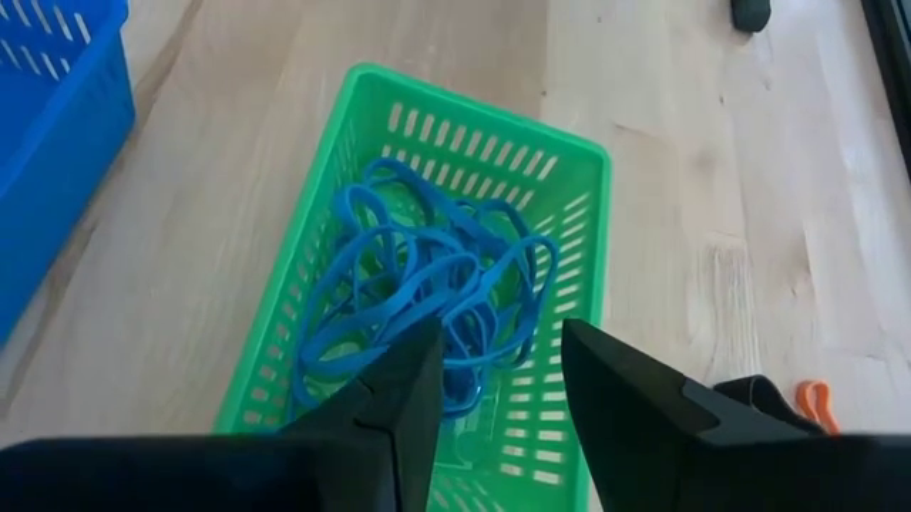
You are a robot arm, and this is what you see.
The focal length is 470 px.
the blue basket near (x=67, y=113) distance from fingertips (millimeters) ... 153
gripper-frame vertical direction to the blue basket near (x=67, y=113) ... up
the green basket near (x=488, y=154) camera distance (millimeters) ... 203
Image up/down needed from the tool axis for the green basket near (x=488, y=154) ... up
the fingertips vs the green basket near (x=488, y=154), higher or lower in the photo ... lower
